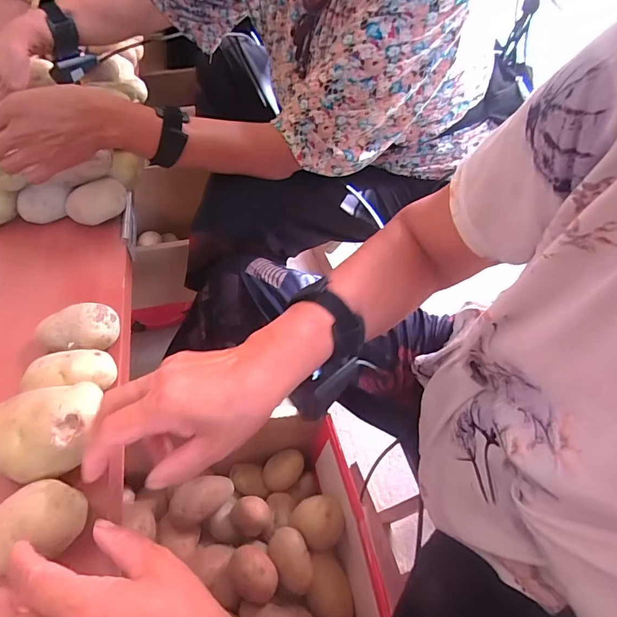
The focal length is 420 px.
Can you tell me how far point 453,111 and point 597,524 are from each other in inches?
20.05

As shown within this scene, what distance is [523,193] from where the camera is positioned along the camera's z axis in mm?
264

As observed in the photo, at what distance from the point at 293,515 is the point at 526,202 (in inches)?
16.32

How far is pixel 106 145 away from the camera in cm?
41.5

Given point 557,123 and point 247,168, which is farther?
point 247,168

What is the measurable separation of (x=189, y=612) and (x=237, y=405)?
0.109 m

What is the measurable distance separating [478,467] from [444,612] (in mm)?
127

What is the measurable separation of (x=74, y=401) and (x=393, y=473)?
59.7 cm

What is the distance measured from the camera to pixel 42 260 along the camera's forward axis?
0.472 metres

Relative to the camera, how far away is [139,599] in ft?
0.702

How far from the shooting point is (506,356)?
0.299 metres

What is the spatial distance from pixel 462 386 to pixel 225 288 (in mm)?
297

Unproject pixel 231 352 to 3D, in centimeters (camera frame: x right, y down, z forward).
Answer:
(-5.5, 3.0, 28.4)

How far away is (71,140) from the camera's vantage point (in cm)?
39.5

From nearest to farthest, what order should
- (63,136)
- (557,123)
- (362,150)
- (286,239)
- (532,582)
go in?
1. (557,123)
2. (532,582)
3. (63,136)
4. (362,150)
5. (286,239)

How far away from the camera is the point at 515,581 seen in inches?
13.87

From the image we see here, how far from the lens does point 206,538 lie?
21.11 inches

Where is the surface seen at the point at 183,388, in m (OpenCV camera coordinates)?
(-0.080, 0.049, 0.253)

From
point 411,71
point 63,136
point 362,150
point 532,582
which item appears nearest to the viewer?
point 532,582

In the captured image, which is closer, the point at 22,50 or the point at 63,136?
the point at 63,136

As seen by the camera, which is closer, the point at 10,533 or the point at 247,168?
the point at 10,533

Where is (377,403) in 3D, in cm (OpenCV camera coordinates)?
(7.7, 11.1, 51.1)

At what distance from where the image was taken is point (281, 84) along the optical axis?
0.616 m
